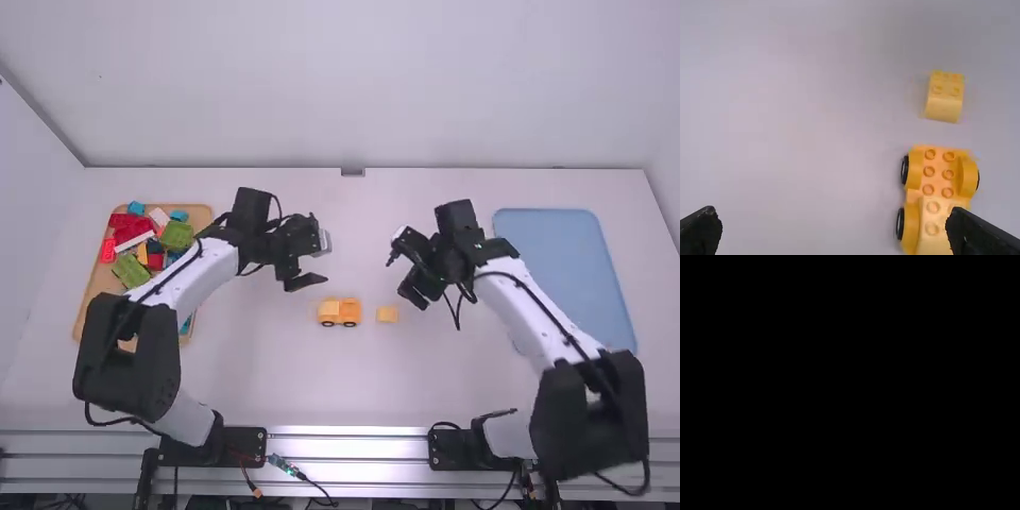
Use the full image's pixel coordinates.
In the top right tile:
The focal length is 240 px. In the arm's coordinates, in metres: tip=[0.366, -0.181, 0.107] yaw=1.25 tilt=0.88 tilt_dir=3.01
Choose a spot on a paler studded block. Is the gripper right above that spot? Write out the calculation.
Paler studded block: pixel (933, 219)
Spot straight below the gripper: (864, 228)
Offset right in the image ≈ 0.056 m
Offset up in the image ≈ 0.005 m
Image right, in the arm's axes = (cos(yaw), sin(yaw)) = (cos(1.25), sin(1.25)) = (0.315, 0.949)
Image up, in the arm's axes = (-sin(yaw), cos(yaw)) = (-0.949, 0.315)
Move = offset right · image right + offset up · image up = 0.056 · (0.315, 0.949) + 0.005 · (-0.949, 0.315) = (0.013, 0.055) m
Goal = tip + move = (0.366, -0.181) + (0.013, 0.055) = (0.379, -0.126) m
Length of the move = √(0.013² + 0.055²) = 0.057 m
Lined up (within 0.02 m)? 0.057 ≥ 0.02, so no
